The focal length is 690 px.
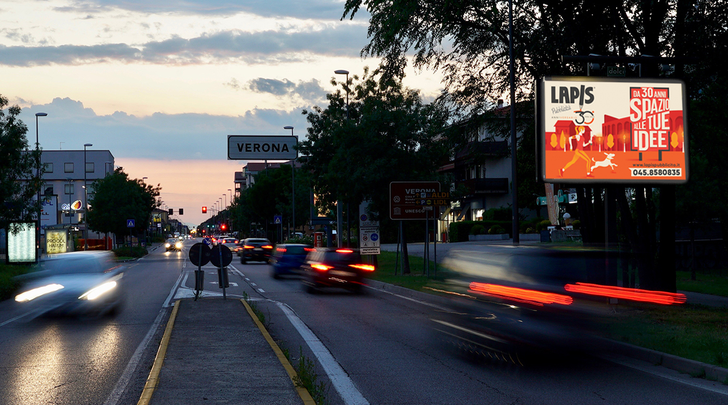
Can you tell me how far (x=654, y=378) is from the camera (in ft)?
28.1

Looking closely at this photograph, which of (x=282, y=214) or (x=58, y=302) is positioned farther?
(x=282, y=214)

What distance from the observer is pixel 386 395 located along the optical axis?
7531 mm

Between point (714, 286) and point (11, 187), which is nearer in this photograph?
point (714, 286)

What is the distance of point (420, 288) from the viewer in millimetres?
21766

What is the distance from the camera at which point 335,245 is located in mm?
56156

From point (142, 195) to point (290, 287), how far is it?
2278 inches

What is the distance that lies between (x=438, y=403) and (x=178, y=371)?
314 cm

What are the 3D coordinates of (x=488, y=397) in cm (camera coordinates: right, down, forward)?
(135, 211, 744)

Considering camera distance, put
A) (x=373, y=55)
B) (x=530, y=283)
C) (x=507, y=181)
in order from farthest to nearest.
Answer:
1. (x=507, y=181)
2. (x=373, y=55)
3. (x=530, y=283)

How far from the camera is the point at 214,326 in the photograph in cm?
1244

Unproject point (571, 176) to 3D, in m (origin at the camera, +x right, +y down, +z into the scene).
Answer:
(4.26, -0.54, 14.12)

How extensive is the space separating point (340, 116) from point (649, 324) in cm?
2612

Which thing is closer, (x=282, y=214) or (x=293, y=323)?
(x=293, y=323)

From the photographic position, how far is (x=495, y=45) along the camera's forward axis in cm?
2088

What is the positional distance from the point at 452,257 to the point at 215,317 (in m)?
5.36

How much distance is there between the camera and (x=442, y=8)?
1766cm

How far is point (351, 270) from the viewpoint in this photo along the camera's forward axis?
21.7 metres

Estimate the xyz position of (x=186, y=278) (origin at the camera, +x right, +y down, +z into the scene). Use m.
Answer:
(-8.08, 3.44, 31.31)

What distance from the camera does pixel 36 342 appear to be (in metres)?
11.8

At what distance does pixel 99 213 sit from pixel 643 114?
59361 millimetres

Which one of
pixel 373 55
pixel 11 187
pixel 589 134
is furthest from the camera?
pixel 11 187

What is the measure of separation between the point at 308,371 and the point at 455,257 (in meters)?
3.49
